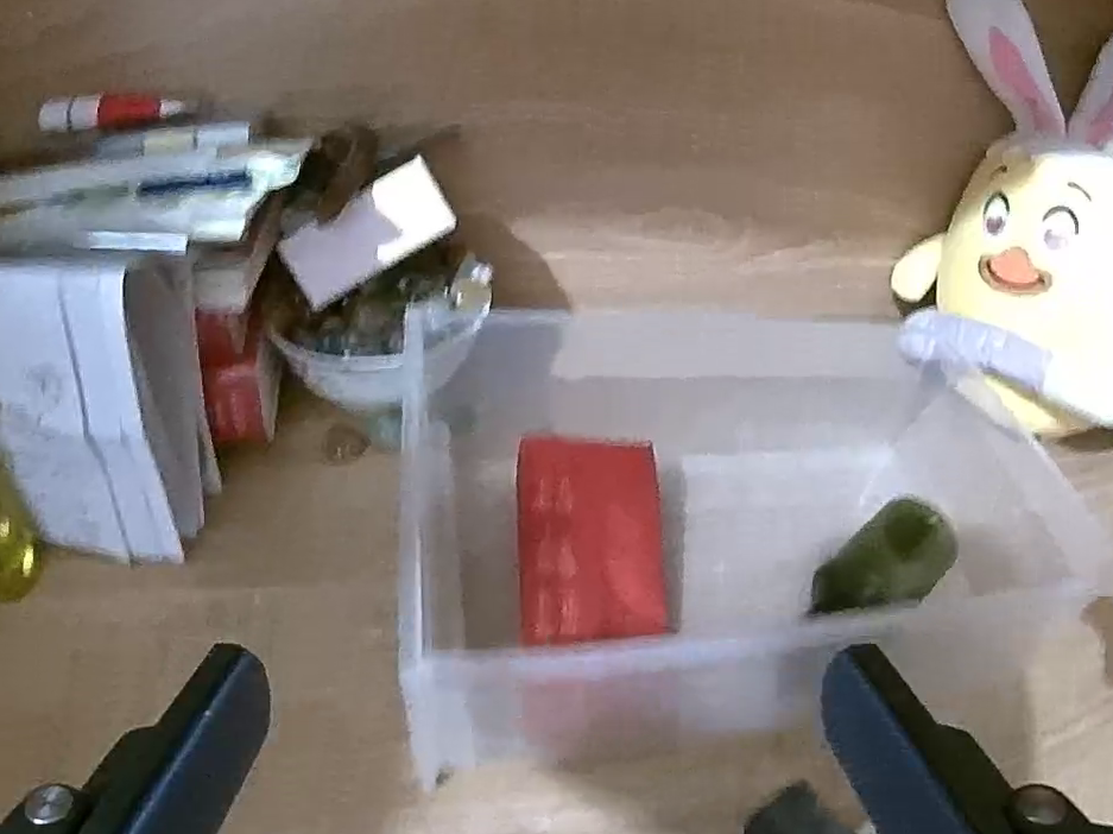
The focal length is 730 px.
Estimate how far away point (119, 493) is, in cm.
24.6
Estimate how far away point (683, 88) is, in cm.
34.9
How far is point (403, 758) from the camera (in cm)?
22.7
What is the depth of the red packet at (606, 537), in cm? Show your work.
True span ≈ 5.7 cm
Opposite edges: (515, 541), (663, 535)
Span in pixels = √((663 − 515)² + (541 − 535)²) = 148 px
Depth = focal length × true span / span in pixels = 730 × 5.7 / 148 = 28.1 cm
